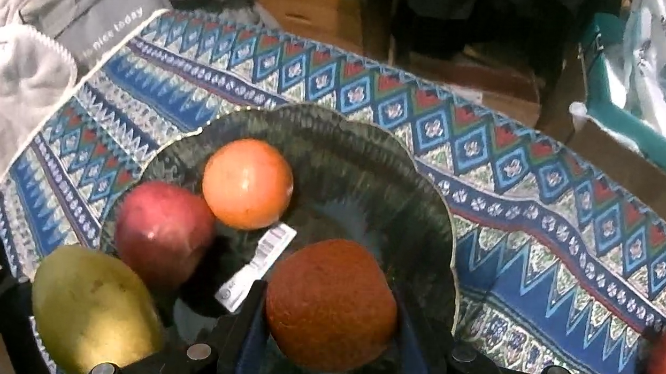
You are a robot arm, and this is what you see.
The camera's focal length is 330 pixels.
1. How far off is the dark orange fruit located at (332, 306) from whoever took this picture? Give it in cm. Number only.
9.2
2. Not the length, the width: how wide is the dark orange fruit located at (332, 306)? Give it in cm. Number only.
4.0
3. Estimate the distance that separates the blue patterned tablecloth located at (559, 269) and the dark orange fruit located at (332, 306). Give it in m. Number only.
0.165
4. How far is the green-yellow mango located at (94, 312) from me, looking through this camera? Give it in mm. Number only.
104
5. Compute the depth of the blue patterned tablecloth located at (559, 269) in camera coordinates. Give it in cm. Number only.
17.0
